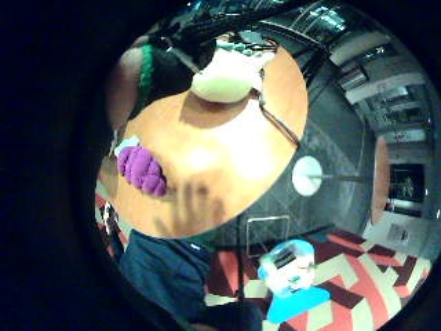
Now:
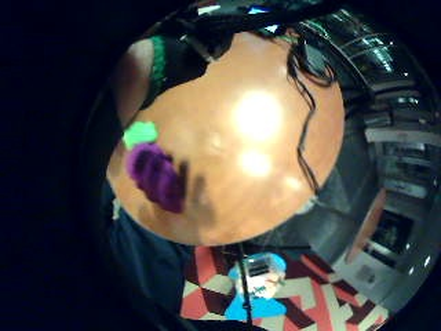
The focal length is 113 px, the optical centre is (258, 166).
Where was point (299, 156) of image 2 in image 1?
[263, 110]
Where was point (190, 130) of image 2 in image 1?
[165, 123]
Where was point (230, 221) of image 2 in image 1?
[216, 191]
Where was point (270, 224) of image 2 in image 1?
[259, 184]
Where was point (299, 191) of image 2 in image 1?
[277, 144]
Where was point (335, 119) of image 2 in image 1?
[292, 75]
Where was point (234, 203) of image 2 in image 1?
[214, 170]
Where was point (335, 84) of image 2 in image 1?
[284, 51]
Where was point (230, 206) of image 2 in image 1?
[211, 174]
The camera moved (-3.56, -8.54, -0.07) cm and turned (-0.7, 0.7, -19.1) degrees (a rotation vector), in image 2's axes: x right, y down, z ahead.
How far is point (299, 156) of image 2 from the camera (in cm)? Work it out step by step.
In image 1: (263, 110)
Lens distortion: too large to triangulate
Estimated depth ≈ 21.2 cm
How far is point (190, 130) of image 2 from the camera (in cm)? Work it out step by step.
In image 1: (165, 123)
Lens distortion: too large to triangulate
Estimated depth ≈ 16.5 cm
